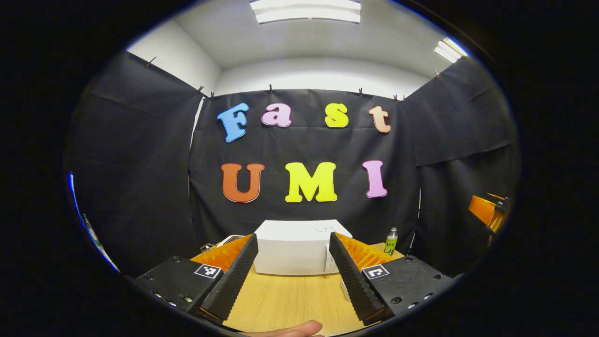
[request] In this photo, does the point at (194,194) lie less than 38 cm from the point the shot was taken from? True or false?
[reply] false
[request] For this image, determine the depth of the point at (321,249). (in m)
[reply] 0.479
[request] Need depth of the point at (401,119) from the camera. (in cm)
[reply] 97.4
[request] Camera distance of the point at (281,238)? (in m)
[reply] 0.494
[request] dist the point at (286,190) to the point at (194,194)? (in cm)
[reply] 66.5
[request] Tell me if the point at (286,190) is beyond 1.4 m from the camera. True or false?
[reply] false
